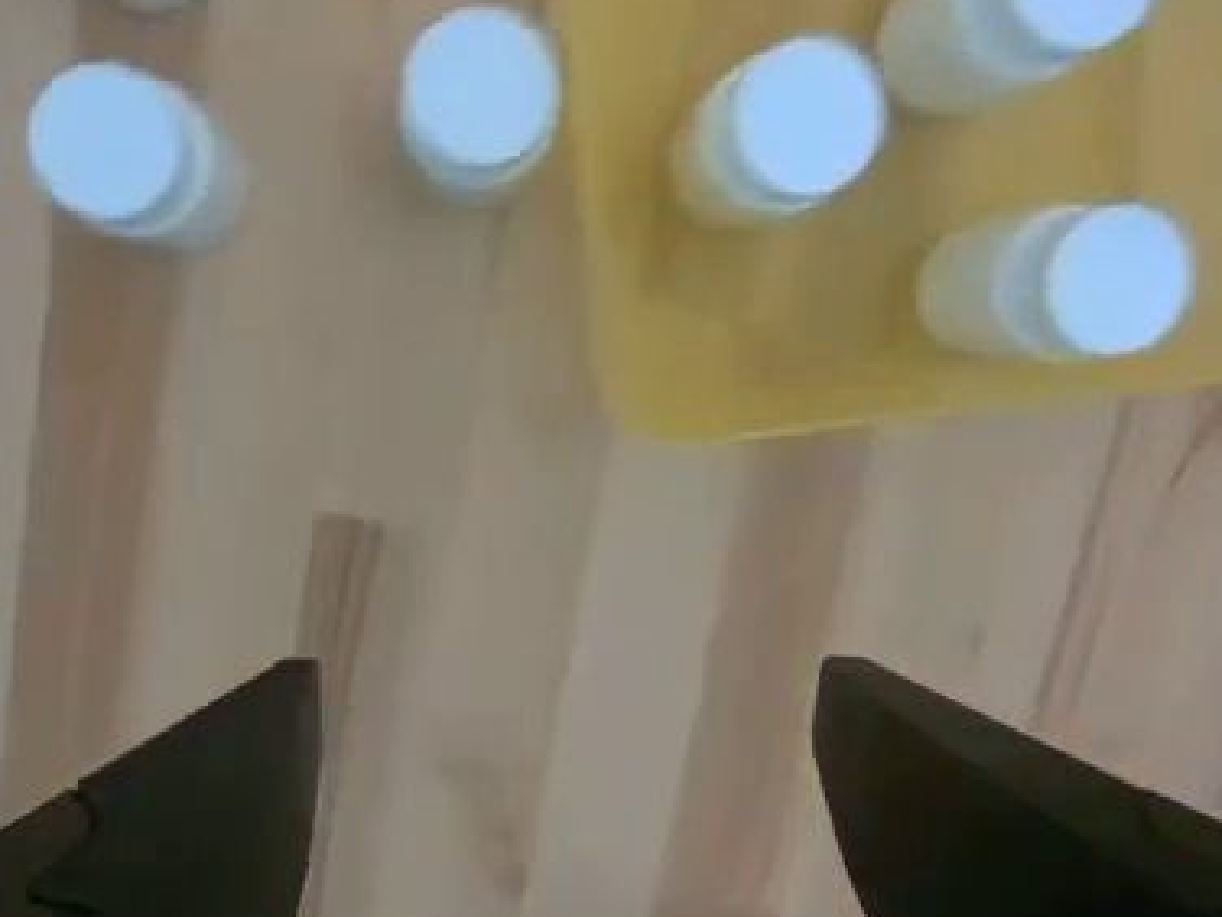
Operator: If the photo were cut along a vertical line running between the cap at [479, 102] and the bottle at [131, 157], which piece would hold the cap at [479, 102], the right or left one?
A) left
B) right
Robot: B
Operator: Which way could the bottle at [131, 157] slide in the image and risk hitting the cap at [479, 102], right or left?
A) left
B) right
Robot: B
